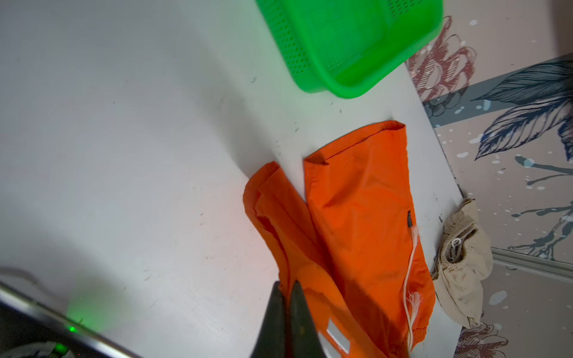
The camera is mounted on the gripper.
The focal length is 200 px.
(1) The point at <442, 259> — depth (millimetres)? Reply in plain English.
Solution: Roughly 540 mm from the viewpoint.
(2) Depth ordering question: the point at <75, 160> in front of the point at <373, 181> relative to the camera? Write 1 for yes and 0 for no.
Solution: 1
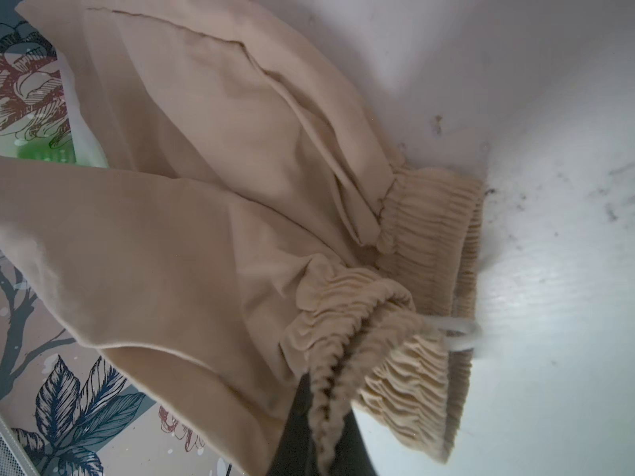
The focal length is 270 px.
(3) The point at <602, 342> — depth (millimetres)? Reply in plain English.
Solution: Roughly 107 mm from the viewpoint.
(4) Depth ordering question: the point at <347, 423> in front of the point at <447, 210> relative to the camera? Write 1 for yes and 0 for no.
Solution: 1
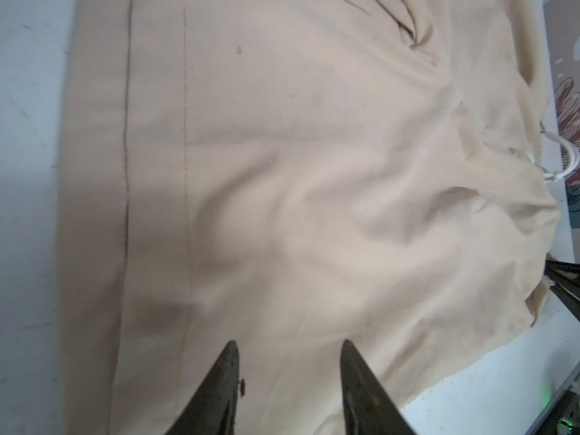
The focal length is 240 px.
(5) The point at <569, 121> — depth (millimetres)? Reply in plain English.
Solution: Roughly 538 mm from the viewpoint.
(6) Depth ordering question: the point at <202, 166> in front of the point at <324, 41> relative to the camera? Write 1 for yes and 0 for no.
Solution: 1
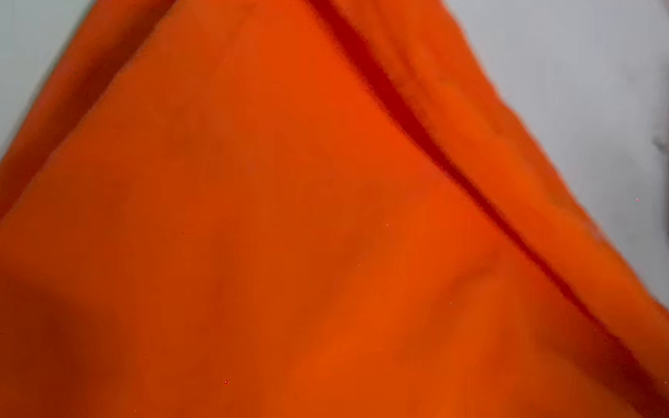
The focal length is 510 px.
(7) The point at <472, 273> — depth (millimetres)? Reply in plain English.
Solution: Roughly 226 mm from the viewpoint.
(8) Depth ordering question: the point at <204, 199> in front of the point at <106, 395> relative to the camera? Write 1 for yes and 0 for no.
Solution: 0
